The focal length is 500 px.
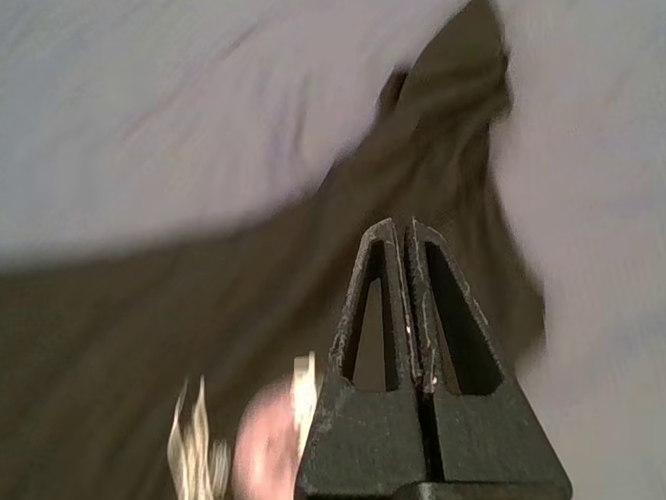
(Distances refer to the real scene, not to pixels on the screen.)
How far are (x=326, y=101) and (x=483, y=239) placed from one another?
182 millimetres

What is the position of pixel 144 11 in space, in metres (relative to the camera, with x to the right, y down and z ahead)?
(-0.187, -0.238, 0.503)

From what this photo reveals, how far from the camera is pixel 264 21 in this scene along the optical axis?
0.46 metres

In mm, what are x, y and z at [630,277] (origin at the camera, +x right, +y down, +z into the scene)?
(218, 21, 354)

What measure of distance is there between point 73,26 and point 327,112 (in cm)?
29.8

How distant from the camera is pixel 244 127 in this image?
46.0cm

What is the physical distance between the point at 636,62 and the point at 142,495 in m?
0.54

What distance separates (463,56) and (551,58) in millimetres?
70

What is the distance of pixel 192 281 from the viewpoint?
457 millimetres

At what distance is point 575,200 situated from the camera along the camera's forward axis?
0.37m

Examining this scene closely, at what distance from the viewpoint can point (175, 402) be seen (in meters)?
0.45

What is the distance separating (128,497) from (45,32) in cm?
46.9

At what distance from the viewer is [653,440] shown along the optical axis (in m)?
0.34

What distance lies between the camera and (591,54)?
38.0 centimetres

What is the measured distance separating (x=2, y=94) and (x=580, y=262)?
0.59m

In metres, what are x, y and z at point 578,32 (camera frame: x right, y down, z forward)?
(0.196, -0.173, 0.385)

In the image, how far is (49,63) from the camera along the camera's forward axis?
1.739 feet

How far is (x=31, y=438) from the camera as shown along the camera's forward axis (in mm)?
474
